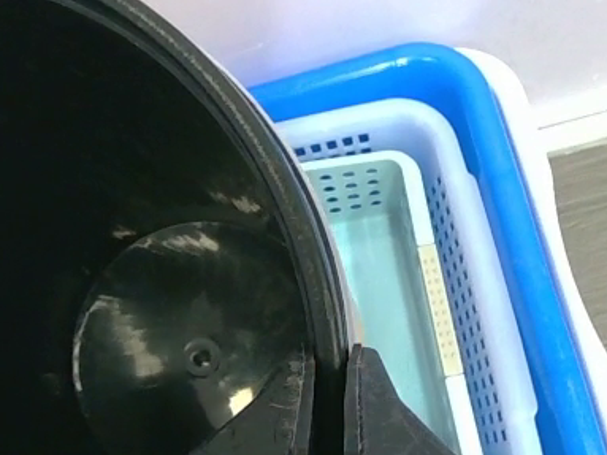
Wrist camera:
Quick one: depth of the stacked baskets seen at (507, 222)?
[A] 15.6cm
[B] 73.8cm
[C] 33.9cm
[C] 33.9cm
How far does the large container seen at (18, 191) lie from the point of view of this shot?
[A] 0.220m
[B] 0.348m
[A] 0.220m
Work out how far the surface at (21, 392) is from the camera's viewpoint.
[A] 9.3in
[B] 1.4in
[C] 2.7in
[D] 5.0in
[A] 9.3in
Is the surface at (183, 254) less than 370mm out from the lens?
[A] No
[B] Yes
[B] Yes
